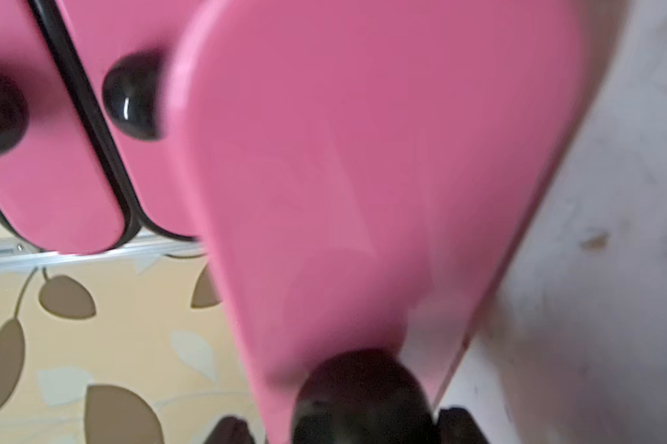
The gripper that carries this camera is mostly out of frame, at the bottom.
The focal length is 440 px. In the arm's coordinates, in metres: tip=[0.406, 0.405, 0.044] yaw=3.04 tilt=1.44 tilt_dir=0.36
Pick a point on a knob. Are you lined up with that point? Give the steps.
Knob: at (362, 437)
Going straight down, the gripper lands at: (527, 411)
Gap right in the image ≈ 0.003 m
Gap up in the image ≈ 0.019 m (measured in the arm's xy plane; from this camera angle, the point appears below the landing spot)
Image right, in the arm's axes = (cos(yaw), sin(yaw)) = (cos(3.04), sin(3.04)) = (-0.995, 0.101)
Image up, in the arm's axes = (-sin(yaw), cos(yaw)) = (-0.101, -0.995)
Move = gap right * image right + gap up * image up = 0.003 * (-0.995, 0.101) + 0.019 * (-0.101, -0.995) = (-0.005, -0.019) m
Goal = tip + move = (0.406, 0.405) + (-0.005, -0.019) = (0.401, 0.386) m
Length of the move = sqrt((-0.005)^2 + (-0.019)^2) = 0.01965 m
Lined up (within 0.02 m)? 0.01965 < 0.02, so yes
